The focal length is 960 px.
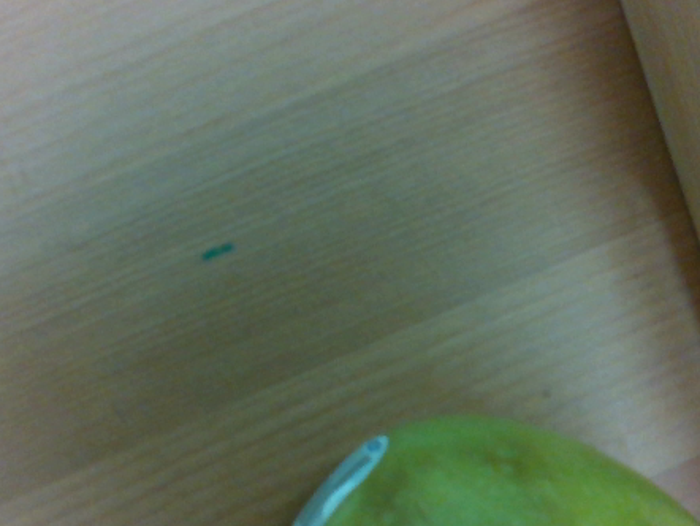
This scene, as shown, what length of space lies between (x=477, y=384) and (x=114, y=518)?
0.06 m

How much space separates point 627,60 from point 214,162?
68 mm

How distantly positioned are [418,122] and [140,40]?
44 mm

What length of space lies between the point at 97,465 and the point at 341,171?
5.9 cm

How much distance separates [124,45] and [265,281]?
0.04 m

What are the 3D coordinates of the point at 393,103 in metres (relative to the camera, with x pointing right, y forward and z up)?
(0.007, 0.148, 0.024)

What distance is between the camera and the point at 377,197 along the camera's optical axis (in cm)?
15.0

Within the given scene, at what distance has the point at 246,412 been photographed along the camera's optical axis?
151 mm

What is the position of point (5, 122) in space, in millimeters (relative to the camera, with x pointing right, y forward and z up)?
(-50, 139, 21)

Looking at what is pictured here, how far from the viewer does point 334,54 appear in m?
0.15

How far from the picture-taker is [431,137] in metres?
0.15

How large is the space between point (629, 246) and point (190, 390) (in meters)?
0.07

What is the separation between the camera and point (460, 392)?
157mm

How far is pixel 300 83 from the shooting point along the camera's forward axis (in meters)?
0.14

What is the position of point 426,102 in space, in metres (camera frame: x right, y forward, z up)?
(0.012, 0.149, 0.025)

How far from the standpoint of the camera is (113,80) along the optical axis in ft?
0.46

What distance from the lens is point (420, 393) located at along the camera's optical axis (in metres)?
0.16

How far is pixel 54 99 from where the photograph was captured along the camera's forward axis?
0.14 metres
